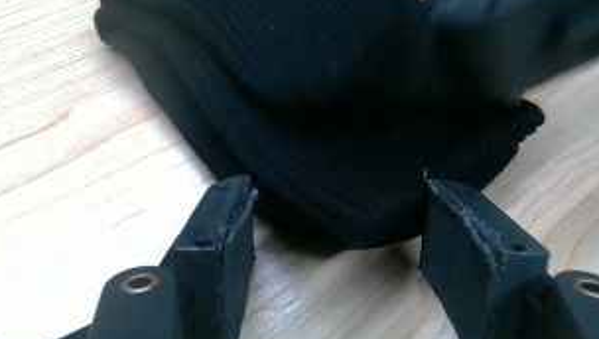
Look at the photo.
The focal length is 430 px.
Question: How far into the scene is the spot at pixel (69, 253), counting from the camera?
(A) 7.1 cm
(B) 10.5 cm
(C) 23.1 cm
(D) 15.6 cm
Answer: (B)

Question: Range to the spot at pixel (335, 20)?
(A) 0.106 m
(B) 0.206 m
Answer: (A)

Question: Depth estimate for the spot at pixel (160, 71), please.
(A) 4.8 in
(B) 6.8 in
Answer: (A)

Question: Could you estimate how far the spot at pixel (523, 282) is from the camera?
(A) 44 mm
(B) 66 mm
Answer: (B)

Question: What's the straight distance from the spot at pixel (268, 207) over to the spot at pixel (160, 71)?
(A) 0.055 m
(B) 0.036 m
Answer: (A)

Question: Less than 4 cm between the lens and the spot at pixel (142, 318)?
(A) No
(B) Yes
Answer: (A)

